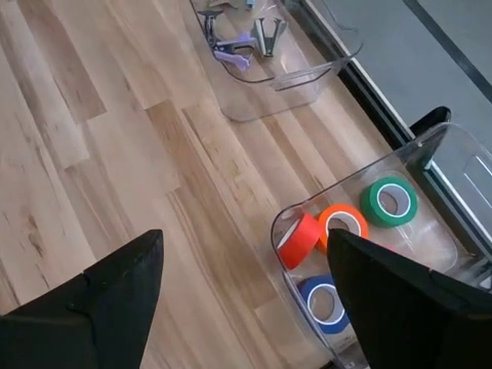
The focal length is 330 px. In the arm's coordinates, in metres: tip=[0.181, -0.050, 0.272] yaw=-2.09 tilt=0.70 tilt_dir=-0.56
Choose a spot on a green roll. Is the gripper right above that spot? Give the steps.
Green roll: at (394, 186)
Spot straight below the gripper: (218, 284)
Gap right in the image ~ 0.217 m
Gap up in the image ~ 0.117 m
Image right, in the arm's axes = (cos(yaw), sin(yaw)) = (cos(-2.09), sin(-2.09)) = (-0.496, -0.868)
Image up, in the arm's axes = (-sin(yaw), cos(yaw)) = (0.868, -0.496)
Move = gap right * image right + gap up * image up = 0.217 * (-0.496, -0.868) + 0.117 * (0.868, -0.496) = (-0.006, -0.246) m
New position = tip + move = (0.181, -0.050) + (-0.006, -0.246) = (0.175, -0.296) m
Length of the move = sqrt((-0.006)**2 + (-0.246)**2) = 0.246 m
Lined up (within 0.02 m)? 0.246 >= 0.02, so no
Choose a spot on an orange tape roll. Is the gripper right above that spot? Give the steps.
Orange tape roll: at (296, 245)
Spot straight below the gripper: (218, 284)
Gap right in the image ~ 0.078 m
Gap up in the image ~ 0.037 m
Image right, in the arm's axes = (cos(yaw), sin(yaw)) = (cos(-2.09), sin(-2.09)) = (-0.496, -0.868)
Image up, in the arm's axes = (-sin(yaw), cos(yaw)) = (0.868, -0.496)
Move = gap right * image right + gap up * image up = 0.078 * (-0.496, -0.868) + 0.037 * (0.868, -0.496) = (-0.007, -0.086) m
New position = tip + move = (0.181, -0.050) + (-0.007, -0.086) = (0.174, -0.136) m
Length of the move = sqrt((-0.007)**2 + (-0.086)**2) = 0.086 m
Lined up (within 0.02 m)? 0.086 >= 0.02, so no
